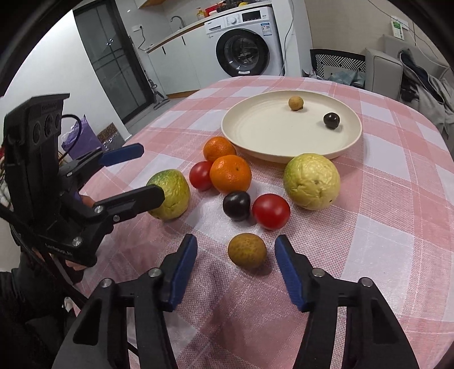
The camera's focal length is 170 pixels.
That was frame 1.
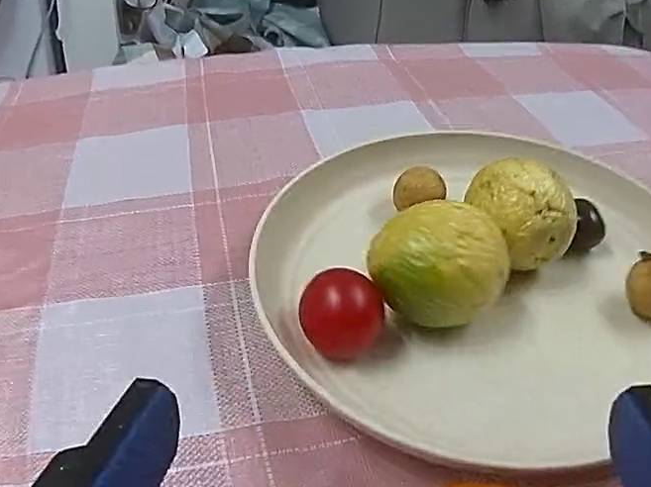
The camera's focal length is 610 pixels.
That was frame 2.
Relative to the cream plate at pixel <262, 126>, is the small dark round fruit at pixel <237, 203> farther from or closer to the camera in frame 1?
Closer
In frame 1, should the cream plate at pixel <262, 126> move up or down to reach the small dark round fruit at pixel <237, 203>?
Down
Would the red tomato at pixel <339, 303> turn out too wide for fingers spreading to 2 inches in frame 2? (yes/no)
No
